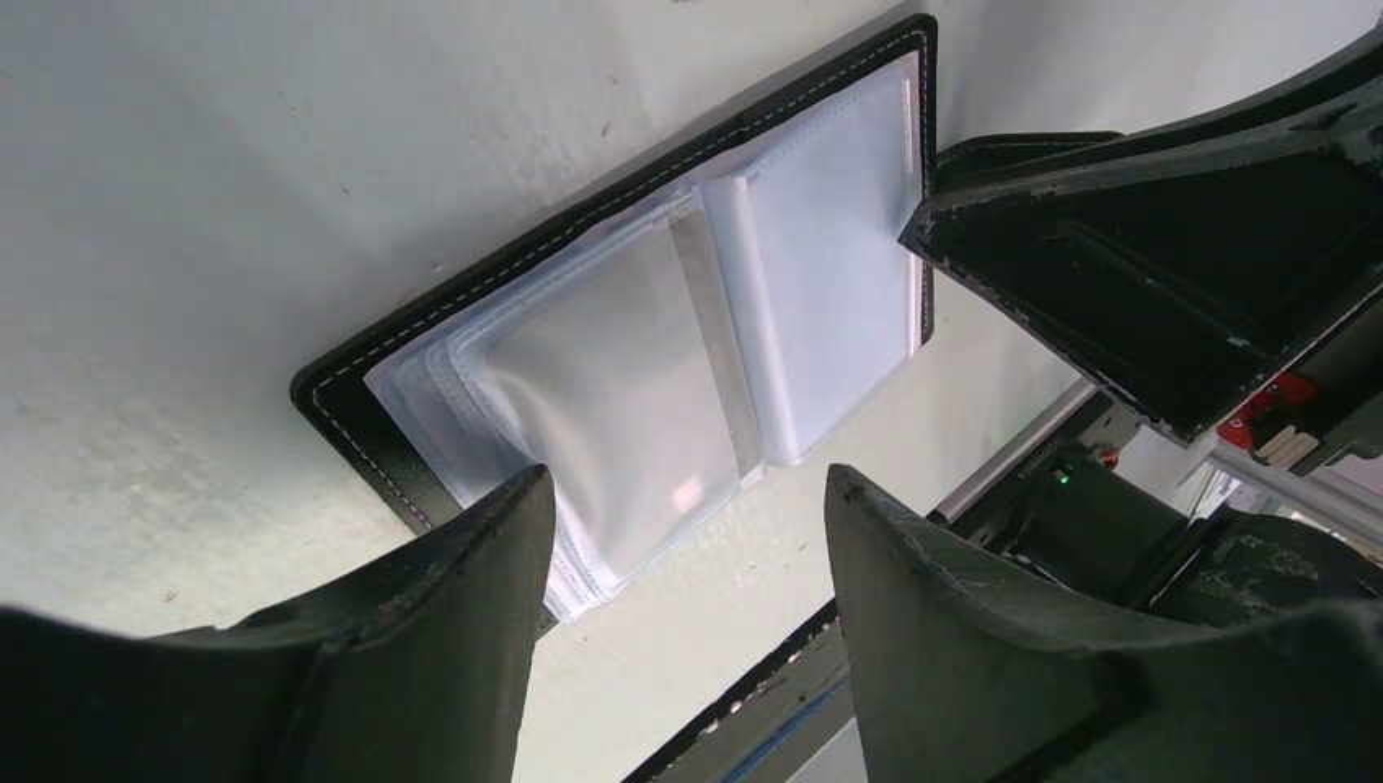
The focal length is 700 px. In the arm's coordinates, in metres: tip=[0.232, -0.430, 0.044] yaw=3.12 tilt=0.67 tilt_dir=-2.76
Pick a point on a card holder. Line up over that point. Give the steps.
Card holder: pixel (649, 351)
Going straight down, the gripper lands at: (629, 423)
Gap right in the image: about 0.008 m
Gap up in the image: about 0.015 m
Image right, in the arm's axes = (cos(yaw), sin(yaw)) = (cos(3.12), sin(3.12)) = (-1.000, 0.022)
Image up, in the arm's axes = (-sin(yaw), cos(yaw)) = (-0.022, -1.000)
Move = gap right * image right + gap up * image up = 0.008 * (-1.000, 0.022) + 0.015 * (-0.022, -1.000) = (-0.008, -0.015) m
Target = tip + move = (0.232, -0.430) + (-0.008, -0.015) = (0.224, -0.445) m
Distance to move = sqrt((-0.008)^2 + (-0.015)^2) = 0.017 m
Lined up before the move (within 0.02 m)? 0.017 < 0.02, so yes
